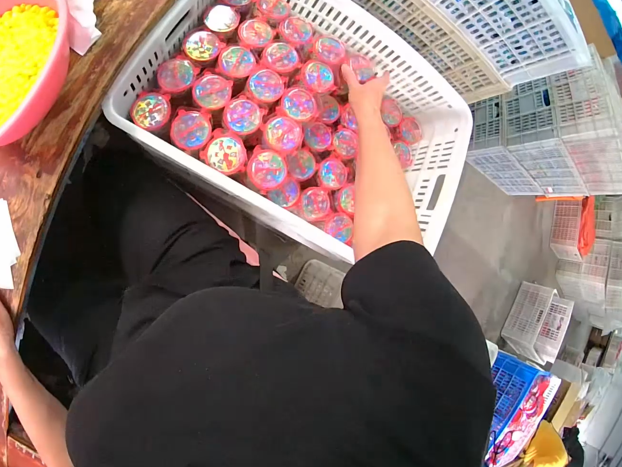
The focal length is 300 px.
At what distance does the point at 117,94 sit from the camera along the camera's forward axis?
316 mm

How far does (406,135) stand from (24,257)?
2.601 ft

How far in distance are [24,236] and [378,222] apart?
480mm

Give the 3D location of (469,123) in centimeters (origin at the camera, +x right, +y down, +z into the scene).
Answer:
(36.0, -22.7, 54.6)

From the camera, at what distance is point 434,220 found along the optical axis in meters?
0.544

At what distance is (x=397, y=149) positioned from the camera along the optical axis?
66.7 centimetres

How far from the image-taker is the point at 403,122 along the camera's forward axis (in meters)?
0.666

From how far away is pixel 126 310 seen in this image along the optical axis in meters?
0.315

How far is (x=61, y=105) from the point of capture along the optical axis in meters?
0.254

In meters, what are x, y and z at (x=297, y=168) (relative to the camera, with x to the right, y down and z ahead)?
(-0.026, -0.131, 0.587)

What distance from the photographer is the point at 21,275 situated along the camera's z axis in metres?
0.248

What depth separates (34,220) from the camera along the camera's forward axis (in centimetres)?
25.3

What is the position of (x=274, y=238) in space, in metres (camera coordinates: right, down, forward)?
(-0.130, 0.018, 1.048)

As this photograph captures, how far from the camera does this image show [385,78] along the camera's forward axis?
0.518 meters
